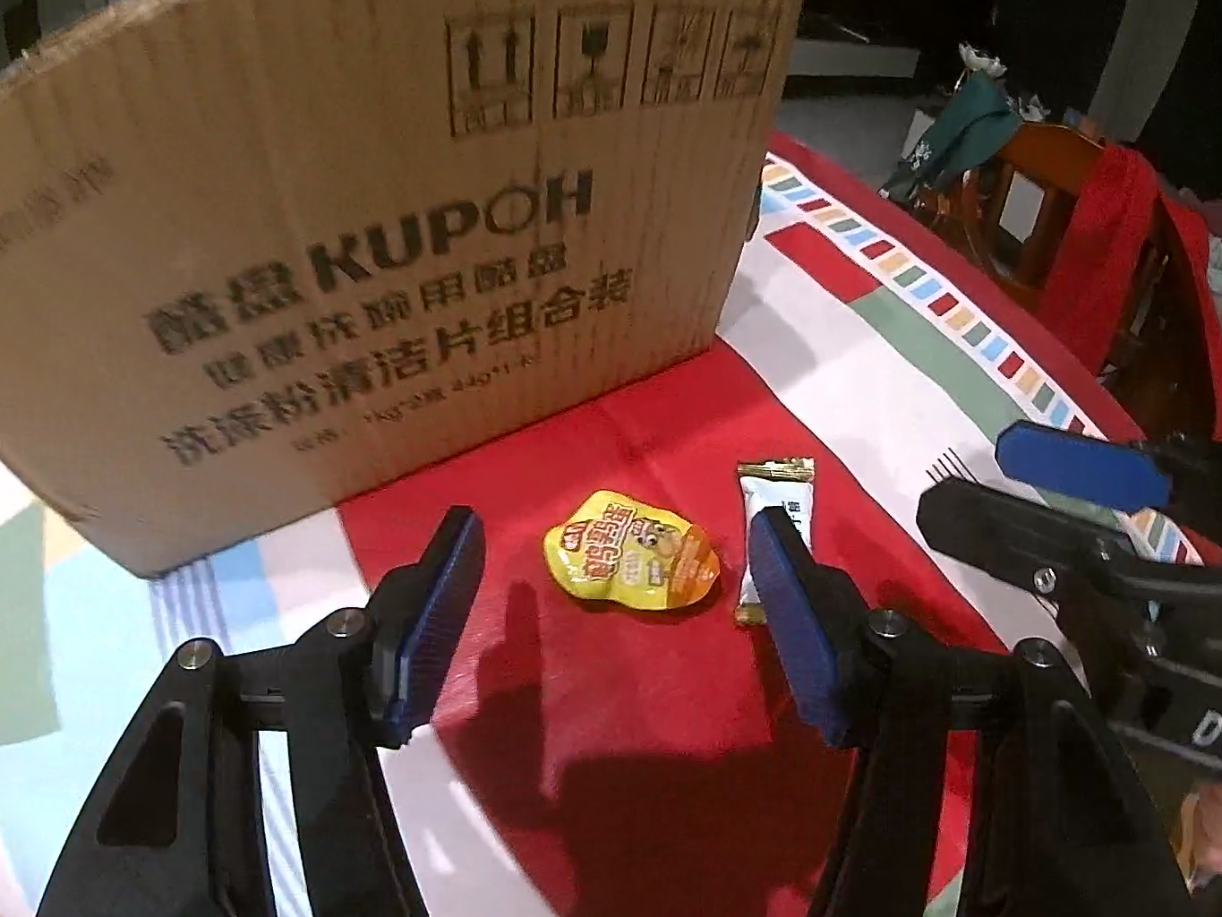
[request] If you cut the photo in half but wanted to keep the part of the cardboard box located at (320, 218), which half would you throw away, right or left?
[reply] right
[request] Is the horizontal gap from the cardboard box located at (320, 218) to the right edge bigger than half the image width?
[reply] yes
